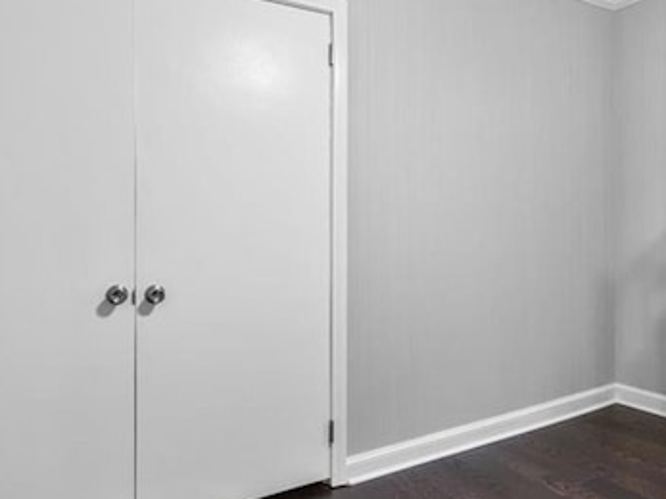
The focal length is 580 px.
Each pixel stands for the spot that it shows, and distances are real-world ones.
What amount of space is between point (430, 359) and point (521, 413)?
676 millimetres

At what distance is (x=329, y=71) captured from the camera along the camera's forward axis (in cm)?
246

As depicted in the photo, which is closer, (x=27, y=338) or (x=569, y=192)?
(x=27, y=338)

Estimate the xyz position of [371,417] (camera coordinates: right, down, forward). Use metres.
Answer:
(0.19, 0.75, 2.64)

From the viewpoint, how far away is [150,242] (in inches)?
86.8

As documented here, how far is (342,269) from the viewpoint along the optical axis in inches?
99.3

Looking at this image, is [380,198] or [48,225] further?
[380,198]

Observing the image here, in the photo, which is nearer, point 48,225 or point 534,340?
point 48,225

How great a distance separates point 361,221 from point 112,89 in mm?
1083

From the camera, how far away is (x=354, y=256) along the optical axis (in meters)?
2.58

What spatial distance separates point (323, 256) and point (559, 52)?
1837mm

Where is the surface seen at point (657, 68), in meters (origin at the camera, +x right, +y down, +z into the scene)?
(1.84, -1.03, 3.02)

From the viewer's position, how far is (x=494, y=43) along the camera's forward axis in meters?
2.89

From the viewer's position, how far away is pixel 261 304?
2.40 meters

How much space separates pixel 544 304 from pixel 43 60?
252 cm

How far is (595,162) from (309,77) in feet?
6.15

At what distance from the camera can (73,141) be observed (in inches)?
82.0

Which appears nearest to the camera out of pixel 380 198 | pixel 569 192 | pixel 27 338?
pixel 27 338

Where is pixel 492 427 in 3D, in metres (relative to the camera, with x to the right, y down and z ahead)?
(0.83, 0.91, 2.92)

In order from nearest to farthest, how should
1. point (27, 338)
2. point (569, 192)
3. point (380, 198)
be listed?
point (27, 338), point (380, 198), point (569, 192)

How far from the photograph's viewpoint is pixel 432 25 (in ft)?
8.92

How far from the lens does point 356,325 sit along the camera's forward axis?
260 centimetres

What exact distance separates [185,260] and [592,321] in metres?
2.33
